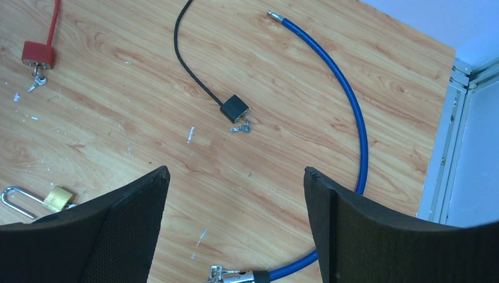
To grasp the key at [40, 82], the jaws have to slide left.
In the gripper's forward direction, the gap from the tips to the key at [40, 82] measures 223 mm.
